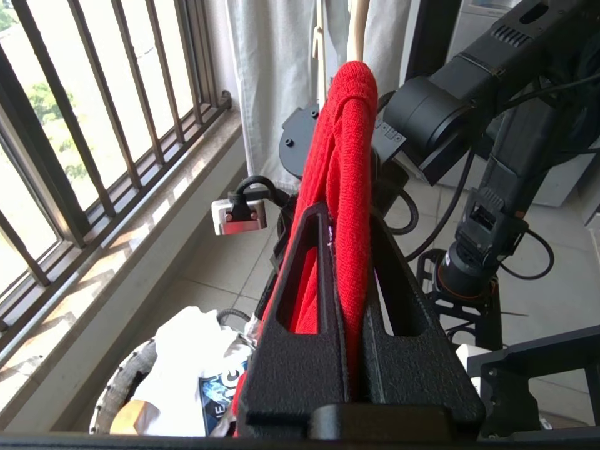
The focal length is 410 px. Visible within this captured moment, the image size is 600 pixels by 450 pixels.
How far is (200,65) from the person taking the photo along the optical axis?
1.429 m

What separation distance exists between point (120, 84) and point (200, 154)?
0.382 meters

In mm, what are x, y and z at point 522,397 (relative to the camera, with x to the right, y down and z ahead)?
(197, 152, 353)

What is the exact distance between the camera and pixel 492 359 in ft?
1.231

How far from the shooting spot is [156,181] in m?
1.278

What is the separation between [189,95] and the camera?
141.3cm

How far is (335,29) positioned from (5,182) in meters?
0.801

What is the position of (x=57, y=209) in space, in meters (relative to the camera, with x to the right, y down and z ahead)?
(-0.578, -0.038, 0.974)

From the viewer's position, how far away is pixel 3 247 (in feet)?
2.991

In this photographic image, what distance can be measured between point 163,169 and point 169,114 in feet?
0.599

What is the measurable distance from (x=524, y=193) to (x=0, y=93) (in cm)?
92.5

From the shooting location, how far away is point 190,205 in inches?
53.97

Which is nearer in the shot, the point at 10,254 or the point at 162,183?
the point at 10,254

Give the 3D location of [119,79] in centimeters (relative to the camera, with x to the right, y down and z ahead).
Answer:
(-48.7, -39.1, 110.3)

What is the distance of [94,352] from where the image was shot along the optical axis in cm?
107.4

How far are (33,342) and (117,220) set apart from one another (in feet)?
1.228

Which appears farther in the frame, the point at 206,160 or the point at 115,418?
the point at 206,160

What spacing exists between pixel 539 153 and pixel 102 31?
102.3 centimetres

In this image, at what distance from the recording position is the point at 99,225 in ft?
3.695

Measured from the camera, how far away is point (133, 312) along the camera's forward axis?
3.961 feet

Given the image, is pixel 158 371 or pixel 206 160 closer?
pixel 158 371
